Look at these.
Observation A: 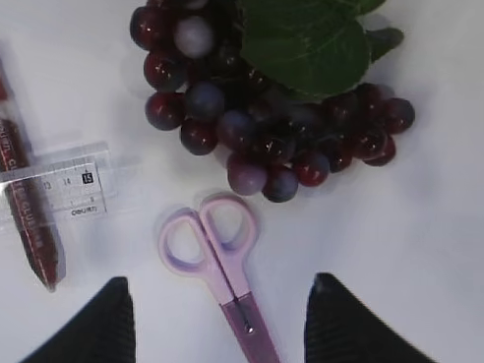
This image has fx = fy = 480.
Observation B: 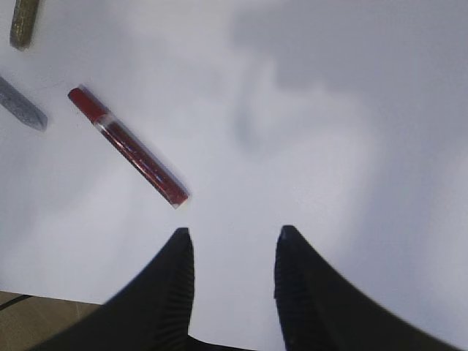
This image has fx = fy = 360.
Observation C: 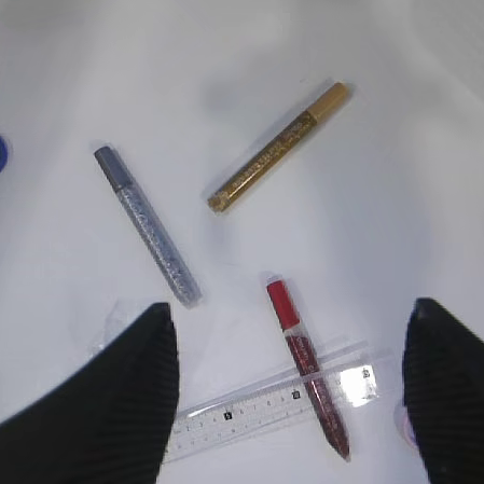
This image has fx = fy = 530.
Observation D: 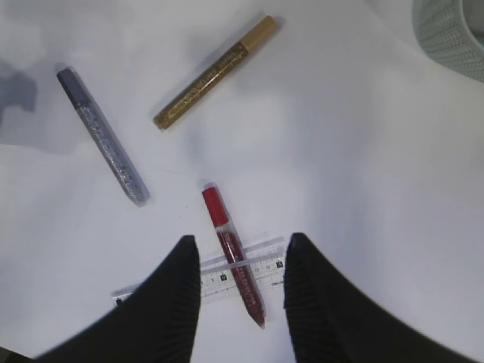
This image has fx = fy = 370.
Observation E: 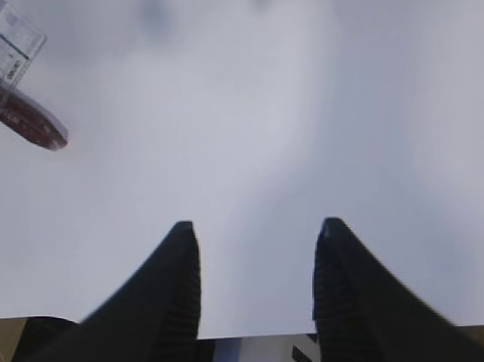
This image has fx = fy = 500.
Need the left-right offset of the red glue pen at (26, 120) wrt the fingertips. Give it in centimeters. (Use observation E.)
left 11.4 centimeters
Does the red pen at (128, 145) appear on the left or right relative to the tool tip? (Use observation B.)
left
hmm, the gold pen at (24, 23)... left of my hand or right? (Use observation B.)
left
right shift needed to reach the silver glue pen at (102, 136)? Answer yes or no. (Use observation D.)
no
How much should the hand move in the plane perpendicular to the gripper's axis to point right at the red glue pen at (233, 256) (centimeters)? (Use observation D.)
left 0.3 centimeters / down 12.9 centimeters
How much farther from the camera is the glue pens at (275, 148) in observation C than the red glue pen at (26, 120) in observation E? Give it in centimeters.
11.8 centimeters
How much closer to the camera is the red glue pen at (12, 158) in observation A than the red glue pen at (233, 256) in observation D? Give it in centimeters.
8.3 centimeters
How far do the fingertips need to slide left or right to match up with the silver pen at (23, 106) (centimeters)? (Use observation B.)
left 18.2 centimeters
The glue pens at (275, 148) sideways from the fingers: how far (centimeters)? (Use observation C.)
left 0.4 centimeters
